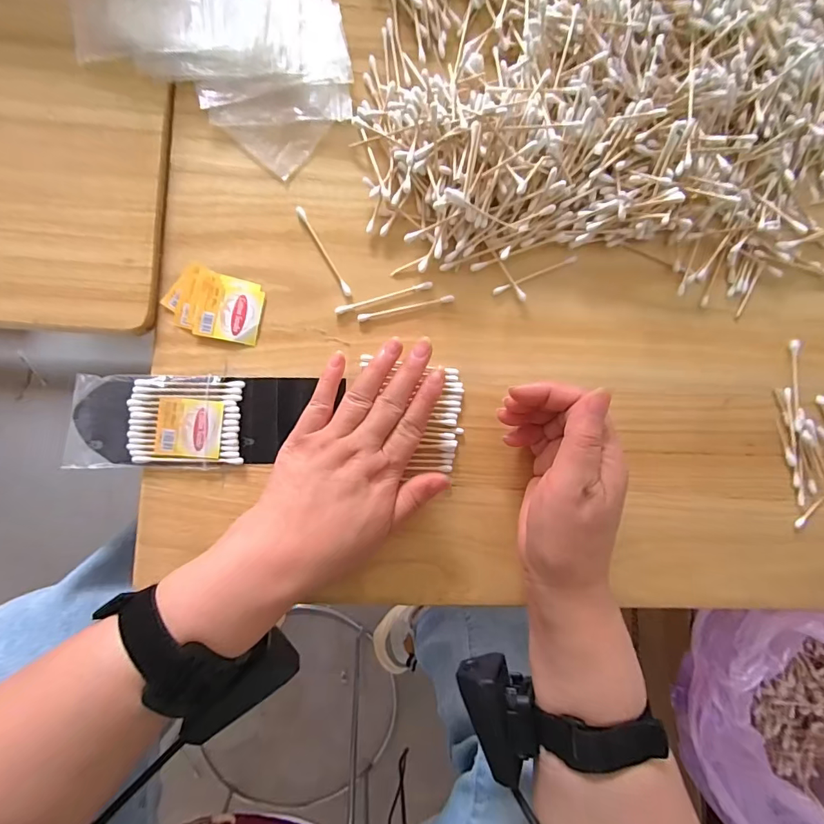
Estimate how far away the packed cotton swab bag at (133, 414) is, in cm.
30.8
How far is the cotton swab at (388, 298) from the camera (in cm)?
32.9
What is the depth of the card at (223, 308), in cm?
31.8
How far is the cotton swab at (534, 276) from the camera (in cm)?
34.2
